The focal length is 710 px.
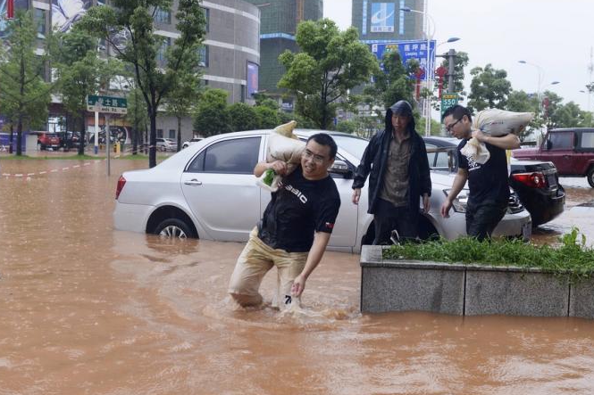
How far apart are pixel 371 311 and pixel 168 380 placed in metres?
1.83

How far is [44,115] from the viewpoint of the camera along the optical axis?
41029 mm

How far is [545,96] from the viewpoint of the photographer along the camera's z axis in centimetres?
7154

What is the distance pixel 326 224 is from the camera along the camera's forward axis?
16.0ft

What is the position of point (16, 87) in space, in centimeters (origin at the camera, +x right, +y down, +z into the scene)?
(-1522, -598, 3925)

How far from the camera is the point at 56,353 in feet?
14.5

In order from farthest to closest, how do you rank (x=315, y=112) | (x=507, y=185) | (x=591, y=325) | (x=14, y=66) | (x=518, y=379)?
(x=14, y=66) > (x=315, y=112) > (x=507, y=185) > (x=591, y=325) > (x=518, y=379)

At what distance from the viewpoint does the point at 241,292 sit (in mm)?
5323

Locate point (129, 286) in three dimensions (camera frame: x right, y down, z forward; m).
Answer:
(-1.49, 0.80, 6.40)

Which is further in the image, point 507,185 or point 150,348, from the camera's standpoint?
point 507,185

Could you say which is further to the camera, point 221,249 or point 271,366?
point 221,249

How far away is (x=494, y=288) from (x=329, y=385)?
1799 mm

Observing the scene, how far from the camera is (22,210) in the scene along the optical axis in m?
12.7

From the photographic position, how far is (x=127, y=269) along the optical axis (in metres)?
7.09

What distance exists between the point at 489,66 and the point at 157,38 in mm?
31512

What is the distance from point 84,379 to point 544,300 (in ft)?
10.3

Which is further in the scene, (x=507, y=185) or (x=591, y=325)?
(x=507, y=185)

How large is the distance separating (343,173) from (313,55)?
71.8ft

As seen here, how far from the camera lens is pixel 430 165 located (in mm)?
9716

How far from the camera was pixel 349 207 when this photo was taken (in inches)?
287

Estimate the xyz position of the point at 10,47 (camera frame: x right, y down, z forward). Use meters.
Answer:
(-15.65, -8.21, 39.48)

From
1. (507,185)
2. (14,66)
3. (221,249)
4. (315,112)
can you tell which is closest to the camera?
(507,185)

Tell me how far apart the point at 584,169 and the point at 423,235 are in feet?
52.2
